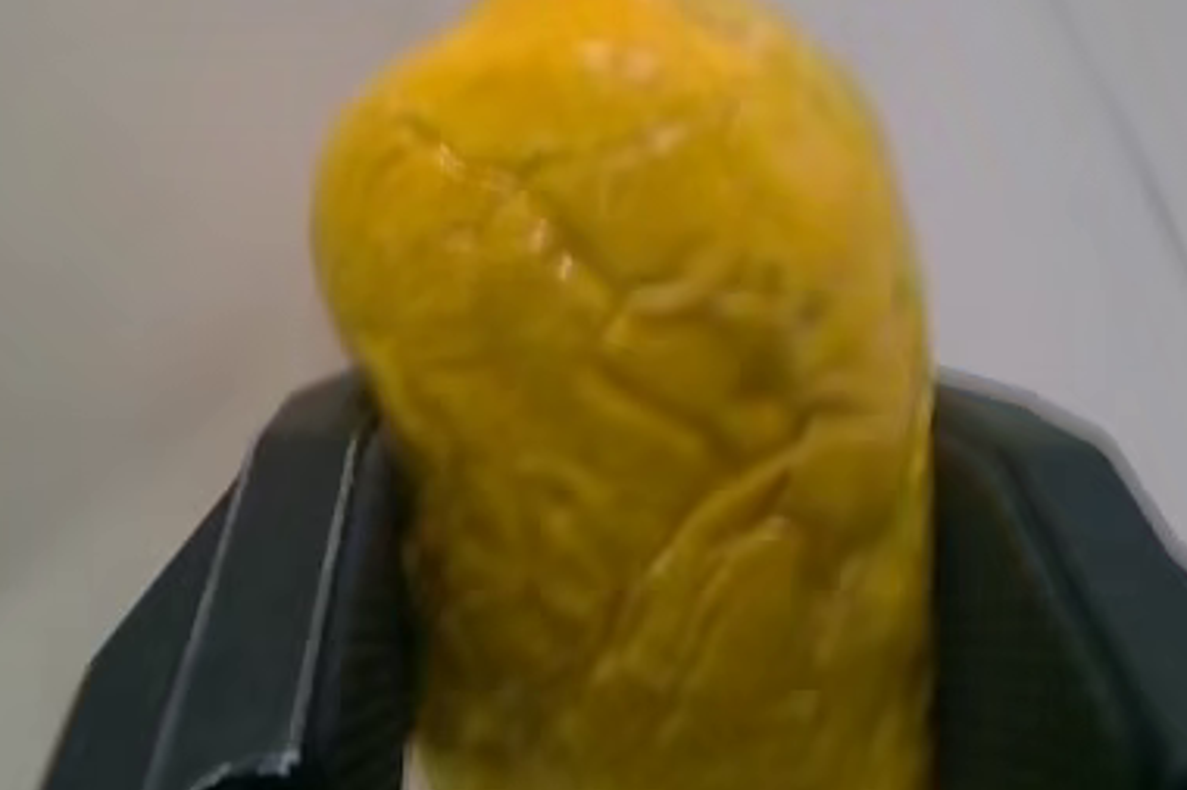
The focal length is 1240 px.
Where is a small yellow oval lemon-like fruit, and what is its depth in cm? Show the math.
Pixel: (613, 245)
Opposite edges: (414, 485), (927, 377)
Size in the image = sqrt((927 - 414)^2 + (485 - 377)^2) = 524 px
Physical size ≈ 3.2 cm
Distance = focal length * physical size / size in the image = 1240 * 3.2 / 524 = 7.6 cm
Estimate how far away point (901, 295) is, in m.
0.077
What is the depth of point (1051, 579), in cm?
6.5
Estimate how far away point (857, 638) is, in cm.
7.4
